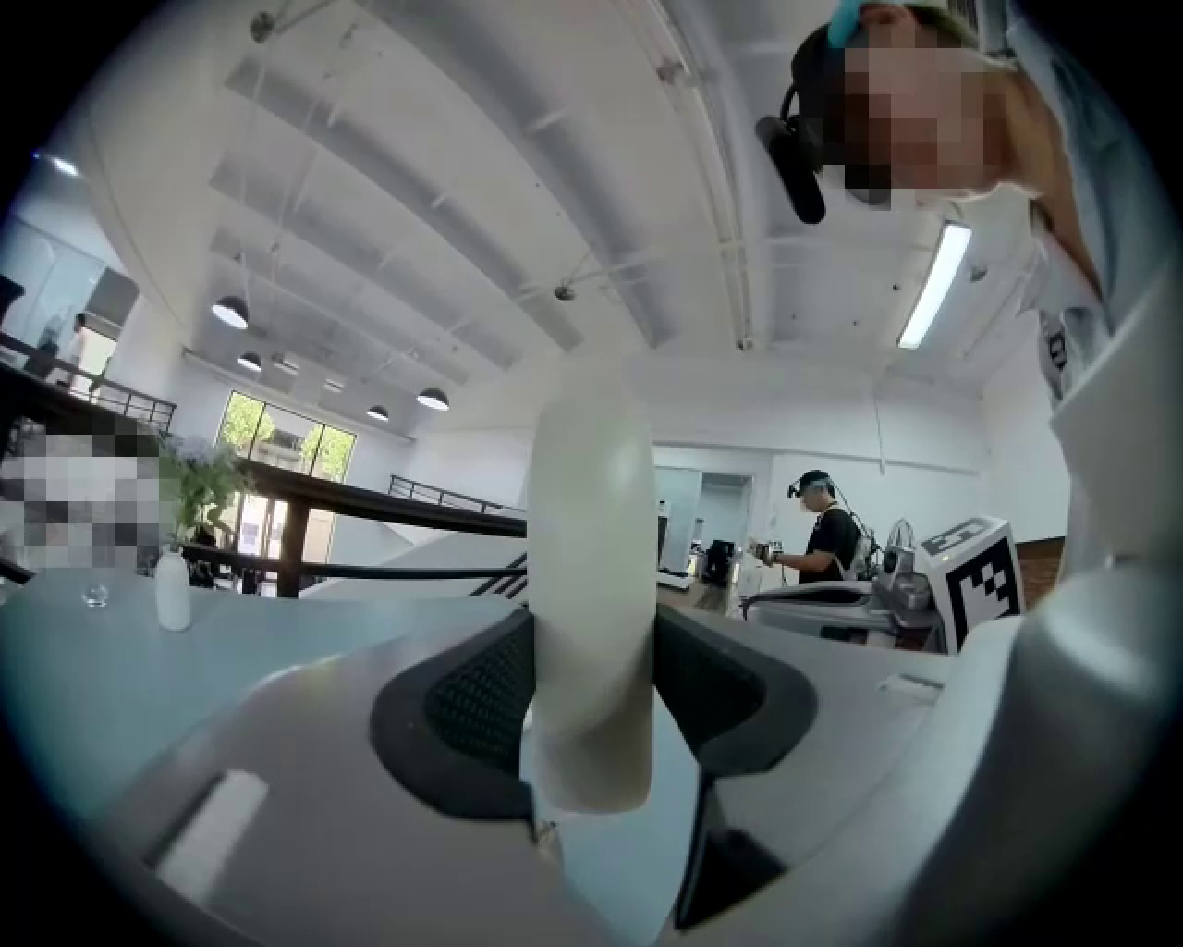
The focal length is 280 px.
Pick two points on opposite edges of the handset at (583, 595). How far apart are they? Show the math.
Real size ~ 4.4 cm
Edge pixels: (527, 595), (655, 595)
Size in the image = 655 - 527 = 128 px
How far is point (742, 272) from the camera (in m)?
2.000
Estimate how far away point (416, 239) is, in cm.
246.1
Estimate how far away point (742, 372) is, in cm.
296.8
